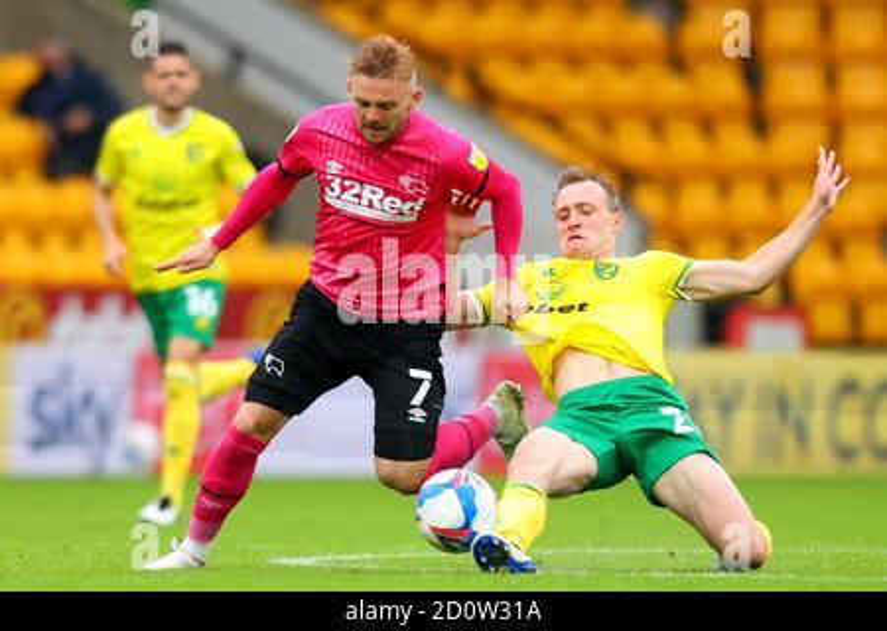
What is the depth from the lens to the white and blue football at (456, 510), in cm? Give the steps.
Opposite edges: (456, 468), (456, 553)
Actual span across the line of sight ≈ 29.8 cm
Apparent span = 553 - 468 = 85 px
Focal length ≈ 2140 px
Depth = focal length * actual span / apparent span = 2140 * 29.8 / 85 = 750.3 cm
